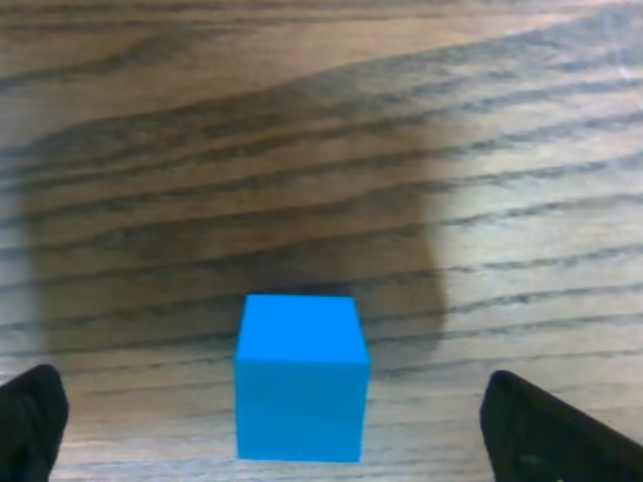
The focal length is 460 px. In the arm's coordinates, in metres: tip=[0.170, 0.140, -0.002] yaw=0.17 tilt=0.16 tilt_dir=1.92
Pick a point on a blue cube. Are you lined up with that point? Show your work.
Blue cube: pixel (301, 375)
Spot straight below the gripper: (272, 394)
Offset right in the picture ≈ 0.005 m
Offset up in the picture ≈ 0.013 m
Picture right, in the arm's axes = (cos(yaw), sin(yaw)) = (cos(0.17), sin(0.17)) = (0.986, 0.169)
Picture up, in the arm's axes = (-sin(yaw), cos(yaw)) = (-0.169, 0.986)
Move = offset right · picture right + offset up · picture up = 0.005 · (0.986, 0.169) + 0.013 · (-0.169, 0.986) = (0.003, 0.014) m
New position = tip + move = (0.170, 0.140) + (0.003, 0.014) = (0.173, 0.154) m
Length of the move = √(0.003² + 0.014²) = 0.014 m
Lined up (within 0.02 m)? 0.014 < 0.02, so yes
